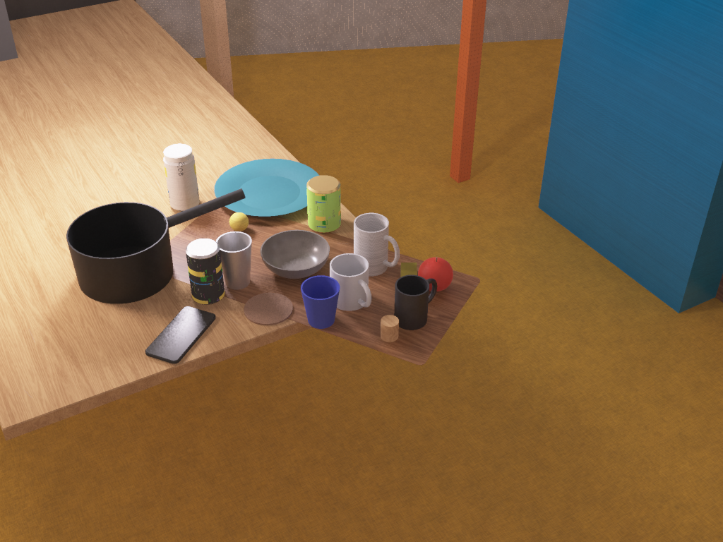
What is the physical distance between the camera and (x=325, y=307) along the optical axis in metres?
1.706

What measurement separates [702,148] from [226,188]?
1412 mm

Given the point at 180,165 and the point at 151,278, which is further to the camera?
the point at 180,165

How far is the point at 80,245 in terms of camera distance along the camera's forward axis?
1.865 meters

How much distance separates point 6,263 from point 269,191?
0.603m

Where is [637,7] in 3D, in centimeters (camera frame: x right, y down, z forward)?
(81.9, -78.4, 267.7)

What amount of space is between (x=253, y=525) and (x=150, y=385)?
2.469 feet

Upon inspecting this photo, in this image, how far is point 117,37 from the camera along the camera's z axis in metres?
2.855

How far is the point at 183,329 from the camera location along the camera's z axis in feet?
5.678

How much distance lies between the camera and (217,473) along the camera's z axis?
239.4 centimetres

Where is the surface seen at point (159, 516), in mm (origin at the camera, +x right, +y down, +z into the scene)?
(-512, 623, 2281)

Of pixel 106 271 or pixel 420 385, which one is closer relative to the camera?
pixel 106 271

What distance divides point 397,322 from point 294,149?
2.169 meters

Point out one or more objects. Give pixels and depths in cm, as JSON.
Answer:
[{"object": "mug", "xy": [413, 300], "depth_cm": 170.0}]

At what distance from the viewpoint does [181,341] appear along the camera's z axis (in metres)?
1.705

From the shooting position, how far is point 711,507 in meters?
2.312

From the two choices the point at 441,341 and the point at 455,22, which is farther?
the point at 455,22

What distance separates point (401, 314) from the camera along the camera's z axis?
68.09 inches
